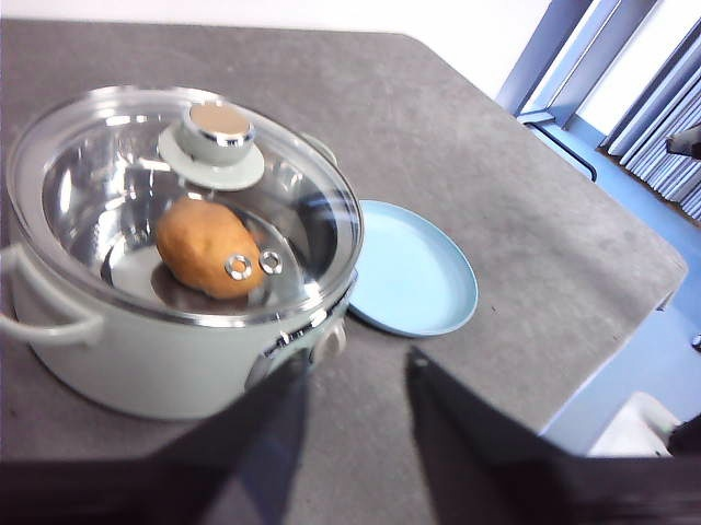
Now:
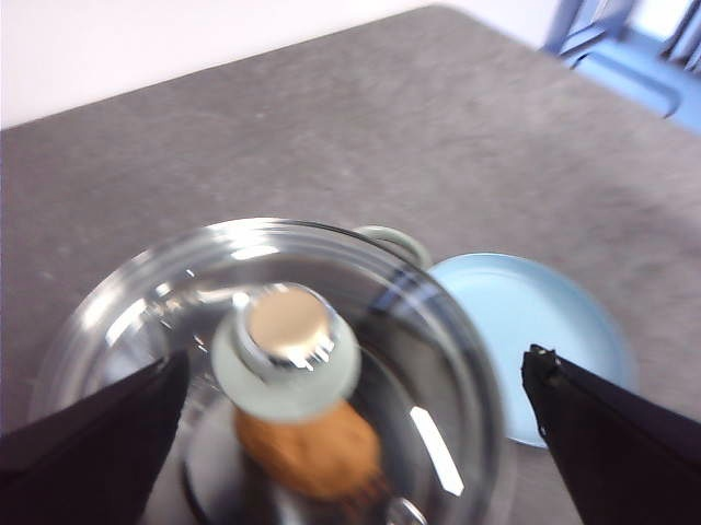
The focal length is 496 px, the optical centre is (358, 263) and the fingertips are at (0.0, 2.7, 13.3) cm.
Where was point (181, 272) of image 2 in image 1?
[154, 114]
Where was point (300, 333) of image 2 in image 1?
[225, 129]
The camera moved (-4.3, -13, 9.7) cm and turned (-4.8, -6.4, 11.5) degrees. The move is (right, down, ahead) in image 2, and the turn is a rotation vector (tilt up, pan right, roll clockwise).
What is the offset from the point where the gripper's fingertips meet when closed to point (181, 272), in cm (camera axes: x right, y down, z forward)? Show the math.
Match in image 1: (154, 114)
Lens distortion: small
Corrected for the turn = (154, 114) rotated by (4.8, 6.4, -11.5) degrees = (183, 113)
Parallax in y = 113 − 272 = -159 px
Pixels from centre = 113 − 263 = -150 px
Depth = (focal length × move down − pixels from centre × move ahead) ÷ parallax = (496 × (-13) − (-150) × 9.7) ÷ (-159) = (-6448 − (-1455)) ÷ (-159) = -4993 ÷ (-159) = 31.4 cm
Right of the camera = (x − centre x) × depth ÷ focal length = (181 − 358) × 31.4 ÷ 496 = -11.2 cm
Down from the camera = (y − centre y) × depth ÷ focal length = (272 − 263) × 31.4 ÷ 496 = 0.6 cm
From the fingertips = (right, down, depth) − fingertips = (-11.2, 0.6, 31.4) − (0.0, 2.7, 13.3) = (-11.2, -2.1, 18.1) cm
Is that point where the fingertips would close? no
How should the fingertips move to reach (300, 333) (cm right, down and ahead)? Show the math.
Match in image 1: (225, 129)
Lens distortion: small
Corrected for the turn = (225, 129) rotated by (4.8, 6.4, -11.5) degrees = (252, 112)
Parallax in y = 112 − 333 = -221 px
Pixels from centre = 112 − 263 = -151 px
Depth = (focal length × move down − pixels from centre × move ahead) ÷ parallax = (496 × (-13) − (-151) × 9.7) ÷ (-221) = (-6448 − (-1464.7)) ÷ (-221) = -4983.3 ÷ (-221) = 22.5 cm
Right of the camera = (x − centre x) × depth ÷ focal length = (300 − 358) × 22.5 ÷ 496 = -2.6 cm
Down from the camera = (y − centre y) × depth ÷ focal length = (333 − 263) × 22.5 ÷ 496 = 3.2 cm
From the fingertips = (right, down, depth) − fingertips = (-2.6, 3.2, 22.5) − (0.0, 2.7, 13.3) = (-2.6, 0.5, 9.2) cm
Is that point where the fingertips would close? no
